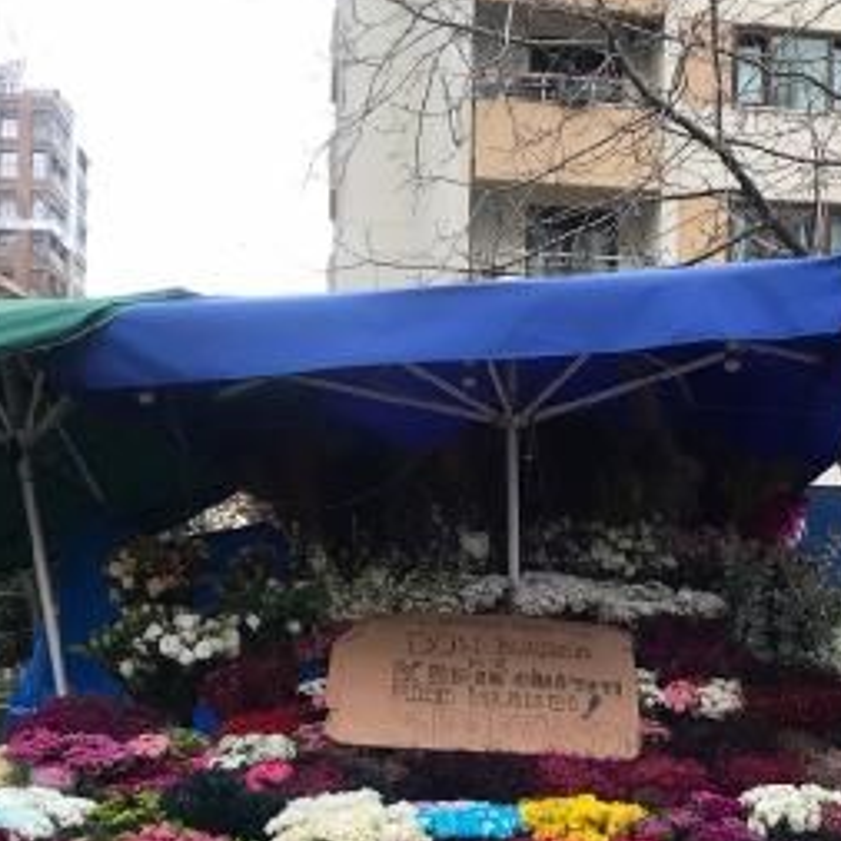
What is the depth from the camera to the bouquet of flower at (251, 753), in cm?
745.5
